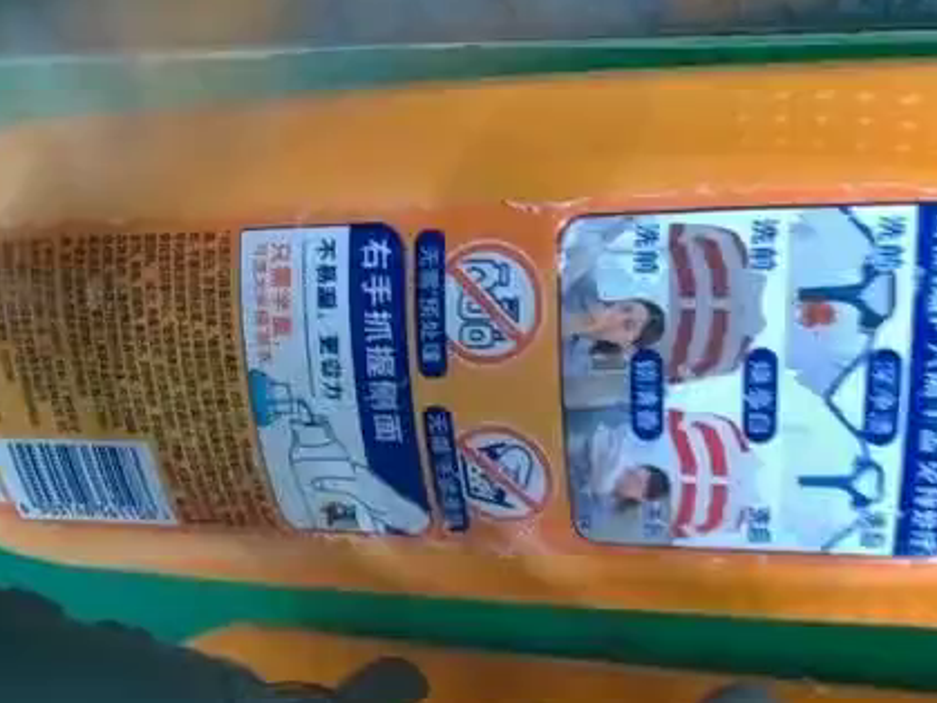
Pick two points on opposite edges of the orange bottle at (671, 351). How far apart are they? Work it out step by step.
True size ≈ 7.9 cm
Edge pixels: (664, 73), (678, 610)
Size in the image = √((678 - 664)² + (610 - 73)²) = 537 px
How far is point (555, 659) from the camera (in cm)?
22.3
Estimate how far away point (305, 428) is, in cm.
14.7
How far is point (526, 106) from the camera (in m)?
0.13
